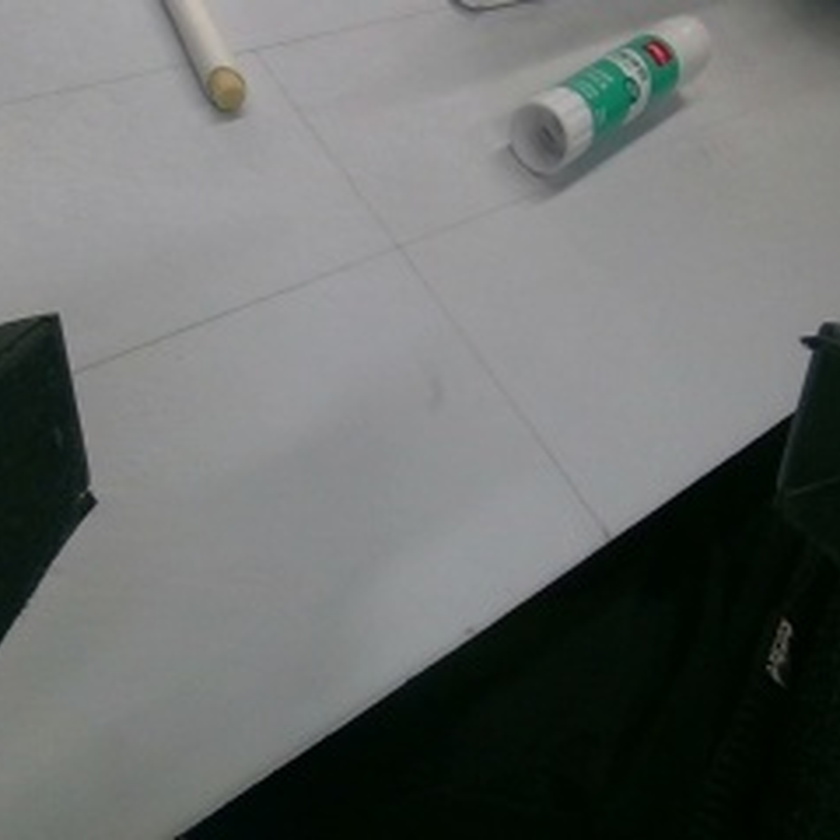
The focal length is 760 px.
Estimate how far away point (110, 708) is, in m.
0.160
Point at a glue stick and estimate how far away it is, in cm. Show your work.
Position in the image: (575, 113)
Edge pixels: (592, 66), (628, 117)
Span in the image = √((628 - 592)² + (117 - 66)²) = 62 px
True span ≈ 2.2 cm
Distance = focal length × true span / span in the image = 760 × 2.2 / 62 = 27.0 cm
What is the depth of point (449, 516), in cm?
20.0
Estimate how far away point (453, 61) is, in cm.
28.3
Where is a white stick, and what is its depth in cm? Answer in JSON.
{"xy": [215, 61], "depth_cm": 23.7}
